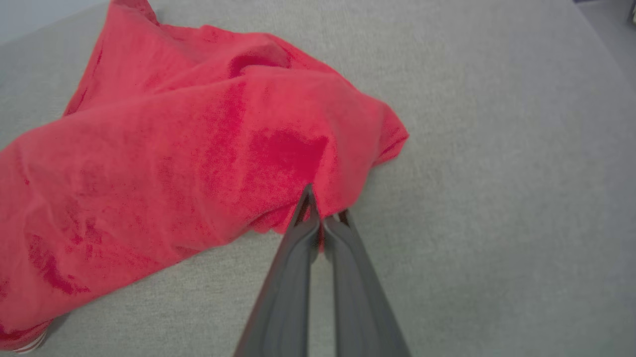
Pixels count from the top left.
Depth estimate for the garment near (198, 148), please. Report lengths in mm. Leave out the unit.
150
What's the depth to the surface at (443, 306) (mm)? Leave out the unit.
162
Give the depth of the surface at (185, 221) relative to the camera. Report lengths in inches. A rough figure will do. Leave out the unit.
6
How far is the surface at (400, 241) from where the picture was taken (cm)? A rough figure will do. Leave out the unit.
17
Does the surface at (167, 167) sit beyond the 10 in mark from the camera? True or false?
False.
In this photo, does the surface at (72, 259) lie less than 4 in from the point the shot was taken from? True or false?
False.
